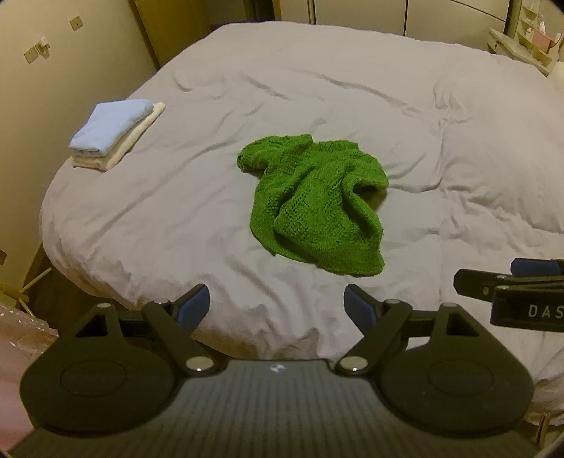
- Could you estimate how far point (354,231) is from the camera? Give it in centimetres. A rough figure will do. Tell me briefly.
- About 42 cm from the camera.
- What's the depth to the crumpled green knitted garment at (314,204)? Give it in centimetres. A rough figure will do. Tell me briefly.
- Roughly 43 cm from the viewpoint.
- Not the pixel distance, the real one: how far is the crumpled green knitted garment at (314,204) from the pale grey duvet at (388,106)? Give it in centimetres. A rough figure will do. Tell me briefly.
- Around 44 cm, point to point.
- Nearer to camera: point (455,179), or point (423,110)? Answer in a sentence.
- Point (455,179) is closer.
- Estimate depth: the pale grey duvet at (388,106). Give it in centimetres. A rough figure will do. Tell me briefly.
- About 63 cm.
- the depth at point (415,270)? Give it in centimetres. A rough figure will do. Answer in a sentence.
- Point (415,270) sits about 40 cm away.
